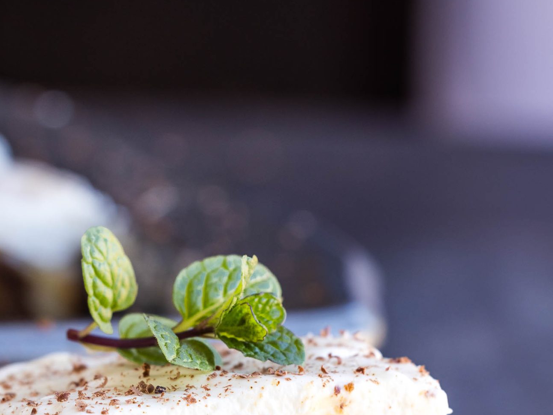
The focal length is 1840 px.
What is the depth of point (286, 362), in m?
0.286
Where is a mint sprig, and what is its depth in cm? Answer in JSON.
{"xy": [197, 304], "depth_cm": 29.8}
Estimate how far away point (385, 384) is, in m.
0.283
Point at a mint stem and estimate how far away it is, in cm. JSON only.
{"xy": [128, 341], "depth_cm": 29.5}
